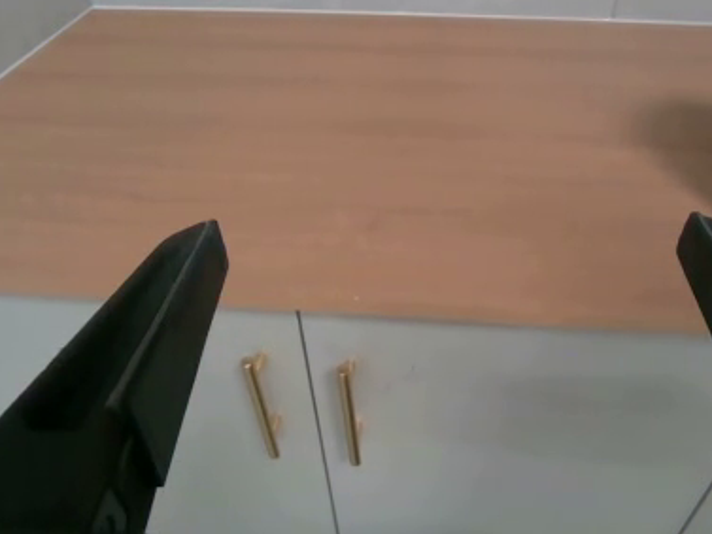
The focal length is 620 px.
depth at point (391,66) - 29.7 inches.
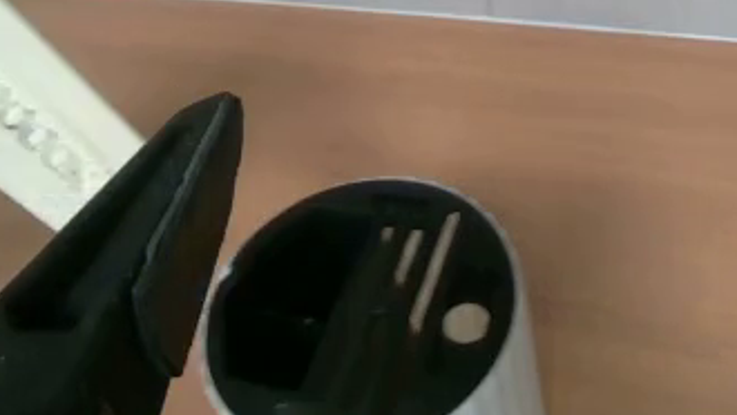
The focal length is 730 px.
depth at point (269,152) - 28.0 inches.
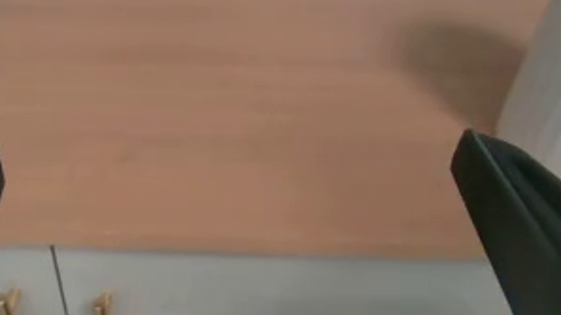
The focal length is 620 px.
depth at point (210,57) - 24.5 inches.
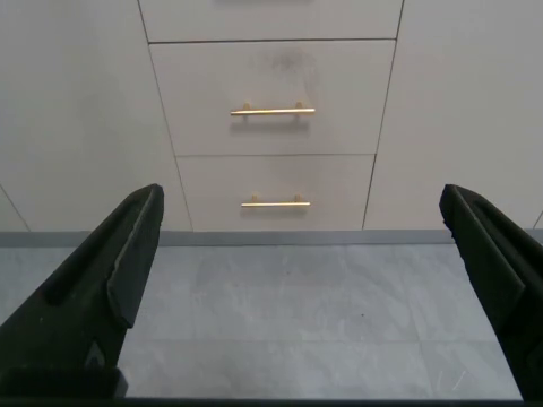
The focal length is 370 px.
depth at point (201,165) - 29.7 inches.
